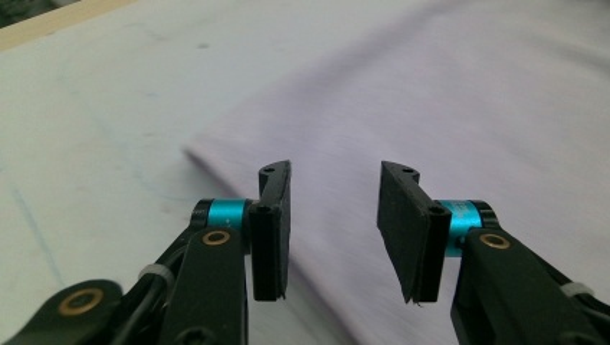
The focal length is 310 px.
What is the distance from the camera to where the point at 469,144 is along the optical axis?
7.38 inches

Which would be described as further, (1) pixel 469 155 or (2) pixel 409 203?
(1) pixel 469 155

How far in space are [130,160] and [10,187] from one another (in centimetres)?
6.2

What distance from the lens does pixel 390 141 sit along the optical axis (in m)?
0.19

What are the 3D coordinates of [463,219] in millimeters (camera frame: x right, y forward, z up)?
(40, 79, -12)

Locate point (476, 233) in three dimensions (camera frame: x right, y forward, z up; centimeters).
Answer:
(4.0, 7.1, -1.4)

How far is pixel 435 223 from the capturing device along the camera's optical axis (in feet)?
0.24

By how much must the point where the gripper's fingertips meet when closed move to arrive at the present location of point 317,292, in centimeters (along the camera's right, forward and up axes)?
(-0.4, 2.7, -4.7)

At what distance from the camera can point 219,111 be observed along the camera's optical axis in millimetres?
200

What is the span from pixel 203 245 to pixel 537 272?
67 millimetres

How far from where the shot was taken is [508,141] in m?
0.19

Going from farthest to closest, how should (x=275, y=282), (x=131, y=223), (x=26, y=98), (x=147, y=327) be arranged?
(x=26, y=98) > (x=131, y=223) > (x=275, y=282) > (x=147, y=327)

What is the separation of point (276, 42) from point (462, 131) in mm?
149

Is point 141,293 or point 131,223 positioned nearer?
point 141,293

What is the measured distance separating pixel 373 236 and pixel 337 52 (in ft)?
0.48

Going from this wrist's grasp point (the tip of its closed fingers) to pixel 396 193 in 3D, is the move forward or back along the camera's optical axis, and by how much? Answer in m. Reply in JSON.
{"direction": "back", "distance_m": 0.020}

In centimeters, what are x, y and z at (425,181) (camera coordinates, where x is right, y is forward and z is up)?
(6.6, 17.3, -0.5)

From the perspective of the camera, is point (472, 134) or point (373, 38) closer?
point (472, 134)

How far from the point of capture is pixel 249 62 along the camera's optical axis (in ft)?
0.74

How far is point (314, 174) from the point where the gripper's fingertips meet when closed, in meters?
0.06

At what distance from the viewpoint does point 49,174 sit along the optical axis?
173 mm

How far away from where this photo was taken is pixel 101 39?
0.787ft

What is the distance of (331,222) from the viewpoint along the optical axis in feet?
0.52

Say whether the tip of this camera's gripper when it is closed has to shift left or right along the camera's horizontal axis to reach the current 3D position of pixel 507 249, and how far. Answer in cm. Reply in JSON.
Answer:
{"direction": "right", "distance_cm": 3.4}

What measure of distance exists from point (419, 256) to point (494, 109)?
17.1cm

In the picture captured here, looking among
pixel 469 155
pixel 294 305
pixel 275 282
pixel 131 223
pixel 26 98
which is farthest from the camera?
pixel 26 98

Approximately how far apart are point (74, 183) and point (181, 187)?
0.06 m
